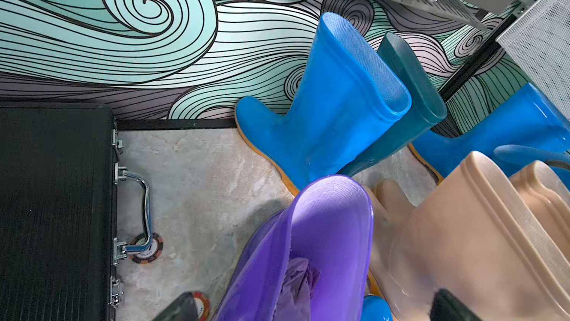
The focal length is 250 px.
Operator: Sweeping your eyes right to left across the picture, which one do you see second, the orange-soled blue boot located at (353, 98) or the beige boot located at (470, 243)?
Robot: The orange-soled blue boot
Operator: Suppose the beige boot located at (470, 243) is to be moved into the orange-soled blue boot located at (353, 98)'s column of the photo. Is the needed shift toward the right?
Robot: No
Operator: Were the black case located at (38, 157) exchanged with an item placed at the very middle of the picture, in which direction, right or left, would the item be carried?
Robot: Left
